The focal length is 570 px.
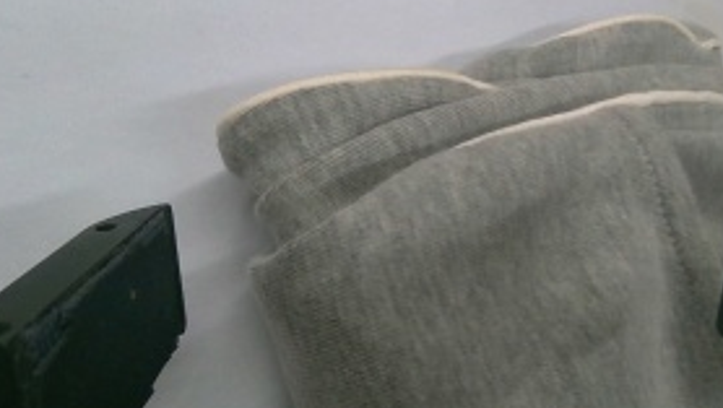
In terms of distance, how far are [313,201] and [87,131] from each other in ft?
0.197

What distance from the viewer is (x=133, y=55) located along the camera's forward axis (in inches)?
5.22

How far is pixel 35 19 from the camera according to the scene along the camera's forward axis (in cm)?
12.8

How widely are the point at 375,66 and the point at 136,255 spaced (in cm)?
9.5

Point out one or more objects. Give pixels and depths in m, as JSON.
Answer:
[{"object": "cream-trimmed hem", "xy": [360, 84], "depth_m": 0.111}]

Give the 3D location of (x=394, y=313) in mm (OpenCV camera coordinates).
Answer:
(5, 17, 89)

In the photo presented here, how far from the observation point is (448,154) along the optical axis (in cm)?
9.2

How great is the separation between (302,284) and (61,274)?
0.110 ft

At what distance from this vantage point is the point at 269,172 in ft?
0.340

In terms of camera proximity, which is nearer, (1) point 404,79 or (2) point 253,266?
(2) point 253,266

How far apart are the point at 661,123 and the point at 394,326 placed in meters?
0.069

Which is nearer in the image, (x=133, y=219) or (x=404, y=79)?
(x=133, y=219)

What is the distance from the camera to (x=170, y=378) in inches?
4.25

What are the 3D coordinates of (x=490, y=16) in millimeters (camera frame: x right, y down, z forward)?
(41, -60, 180)

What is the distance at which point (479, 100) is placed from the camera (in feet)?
0.346

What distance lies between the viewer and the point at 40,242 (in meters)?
0.110

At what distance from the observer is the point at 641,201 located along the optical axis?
114mm

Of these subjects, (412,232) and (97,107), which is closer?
(412,232)
